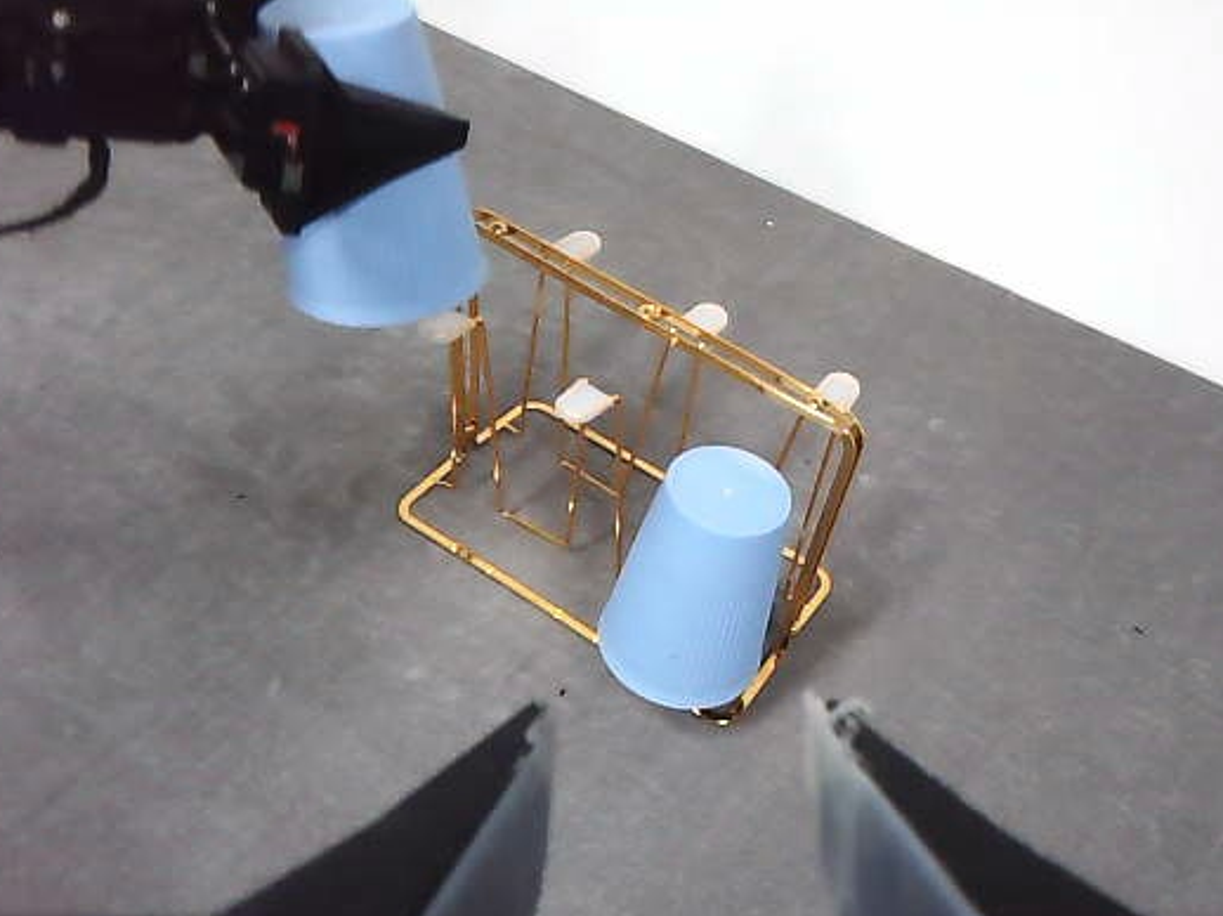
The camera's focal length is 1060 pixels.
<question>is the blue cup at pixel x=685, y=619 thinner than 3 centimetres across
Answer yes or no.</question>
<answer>no</answer>
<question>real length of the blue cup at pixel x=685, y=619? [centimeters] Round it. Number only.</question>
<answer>13</answer>
